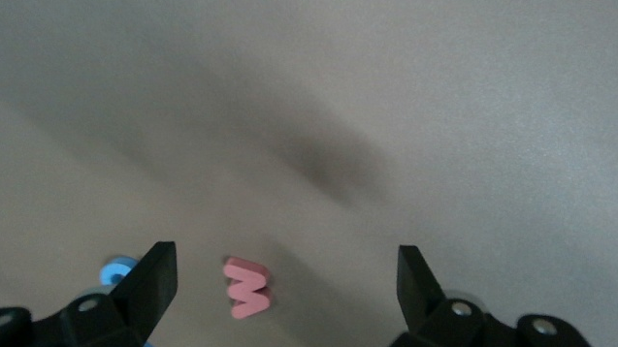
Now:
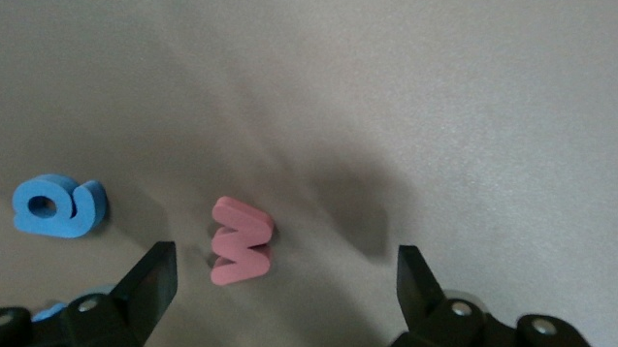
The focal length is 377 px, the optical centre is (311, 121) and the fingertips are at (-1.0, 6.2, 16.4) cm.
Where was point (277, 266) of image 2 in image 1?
[276, 300]
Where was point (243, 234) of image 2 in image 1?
[247, 283]
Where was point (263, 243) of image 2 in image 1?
[262, 287]
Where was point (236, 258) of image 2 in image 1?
[245, 299]
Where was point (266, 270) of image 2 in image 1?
[267, 306]
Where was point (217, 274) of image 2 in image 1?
[235, 312]
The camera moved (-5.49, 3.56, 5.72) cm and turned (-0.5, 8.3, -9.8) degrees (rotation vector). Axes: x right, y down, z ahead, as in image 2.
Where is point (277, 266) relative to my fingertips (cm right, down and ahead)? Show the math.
In image 1: (276, 300)
Lens distortion: small
Corrected for the turn = (276, 300) rotated by (0.5, -8.3, 9.8) degrees = (189, 288)
Shift in x = 189 − 277 = -88 px
Pixels from centre = 189 − 311 = -122 px
Depth = (focal length × move right − pixels from centre × move ahead) ÷ shift = (377 × (-5.49) − (-122) × 5.72) ÷ (-88) = (-2069.73 − (-697.84)) ÷ (-88) = -1371.89 ÷ (-88) = 15.6 cm
Right of the camera = (x − centre x) × depth ÷ focal length = (277 − 311) × 15.6 ÷ 377 = -1.4 cm
Down from the camera = (y − centre y) × depth ÷ focal length = (266 − 121) × 15.6 ÷ 377 = 6.0 cm
Offset = (right, down, depth) − fingertips = (-1.4, 6.0, 15.6) − (-1.0, 6.2, 16.4) = (-0.4, -0.2, -0.8) cm
Between the fingers? yes
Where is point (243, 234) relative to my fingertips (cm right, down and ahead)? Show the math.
In image 1: (247, 283)
Lens distortion: small
Corrected for the turn = (247, 283) rotated by (0.5, -8.3, 9.8) degrees = (162, 267)
Shift in x = 162 − 243 = -81 px
Pixels from centre = 162 − 311 = -149 px
Depth = (focal length × move right − pixels from centre × move ahead) ÷ shift = (377 × (-5.49) − (-149) × 5.72) ÷ (-81) = (-2069.73 − (-852.28)) ÷ (-81) = -1217.45 ÷ (-81) = 15.0 cm
Right of the camera = (x − centre x) × depth ÷ focal length = (243 − 311) × 15.0 ÷ 377 = -2.7 cm
Down from the camera = (y − centre y) × depth ÷ focal length = (234 − 121) × 15.0 ÷ 377 = 4.5 cm
Offset = (right, down, depth) − fingertips = (-2.7, 4.5, 15.0) − (-1.0, 6.2, 16.4) = (-1.7, -1.7, -1.4) cm
Between the fingers? no
